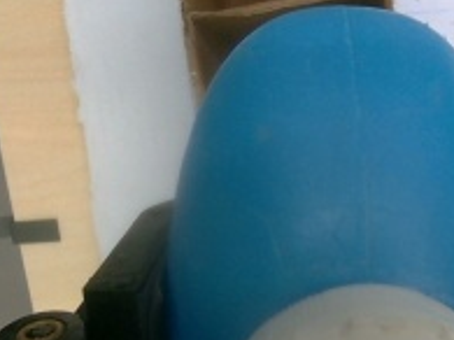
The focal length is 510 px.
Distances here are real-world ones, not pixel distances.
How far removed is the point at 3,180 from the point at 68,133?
0.800 m

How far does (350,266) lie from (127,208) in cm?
39.7

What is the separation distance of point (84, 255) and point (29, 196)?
0.237 feet

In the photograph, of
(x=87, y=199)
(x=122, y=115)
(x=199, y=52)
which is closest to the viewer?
(x=199, y=52)

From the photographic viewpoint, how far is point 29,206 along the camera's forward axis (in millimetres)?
479

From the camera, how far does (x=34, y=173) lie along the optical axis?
47.4 cm

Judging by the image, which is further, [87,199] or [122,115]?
[87,199]

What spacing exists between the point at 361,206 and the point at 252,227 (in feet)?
0.053

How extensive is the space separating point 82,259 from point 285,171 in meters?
0.435

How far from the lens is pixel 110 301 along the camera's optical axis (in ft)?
0.240

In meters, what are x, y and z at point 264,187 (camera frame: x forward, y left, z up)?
(0.075, -0.006, -0.003)

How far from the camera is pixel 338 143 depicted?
0.074 meters

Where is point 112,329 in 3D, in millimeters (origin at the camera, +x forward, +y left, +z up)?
(74, 16, -23)

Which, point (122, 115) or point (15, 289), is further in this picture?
point (15, 289)

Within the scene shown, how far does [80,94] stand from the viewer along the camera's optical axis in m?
0.443

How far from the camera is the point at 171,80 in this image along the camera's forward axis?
1.399ft

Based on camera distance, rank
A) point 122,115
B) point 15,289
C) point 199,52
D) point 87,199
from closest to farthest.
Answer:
point 199,52 → point 122,115 → point 87,199 → point 15,289

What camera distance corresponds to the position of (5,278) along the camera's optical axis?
1214 mm

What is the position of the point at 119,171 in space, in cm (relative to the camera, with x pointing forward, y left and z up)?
(44.7, 9.0, -0.2)

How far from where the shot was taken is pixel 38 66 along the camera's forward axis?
18.01 inches

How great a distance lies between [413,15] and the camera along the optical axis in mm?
386

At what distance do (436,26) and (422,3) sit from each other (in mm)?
21
